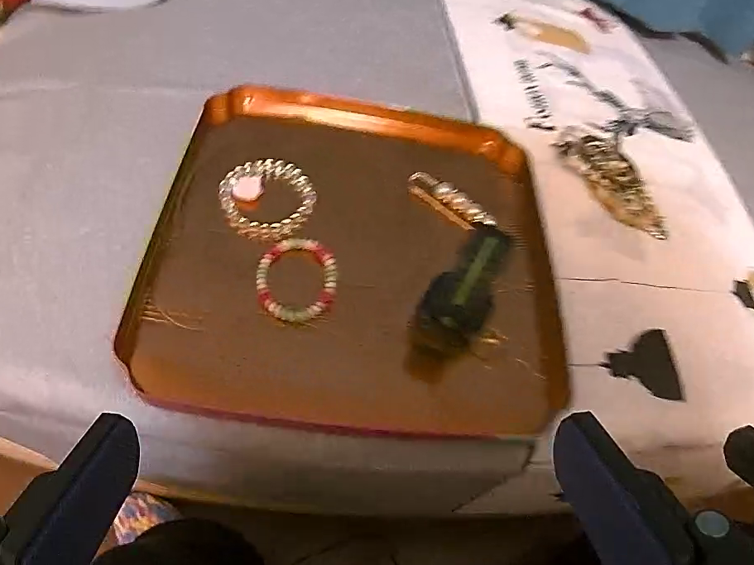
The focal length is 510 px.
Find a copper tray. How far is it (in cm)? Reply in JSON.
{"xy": [194, 344], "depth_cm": 27.1}
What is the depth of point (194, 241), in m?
0.310
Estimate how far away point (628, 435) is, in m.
0.268
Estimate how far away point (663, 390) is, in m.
0.286
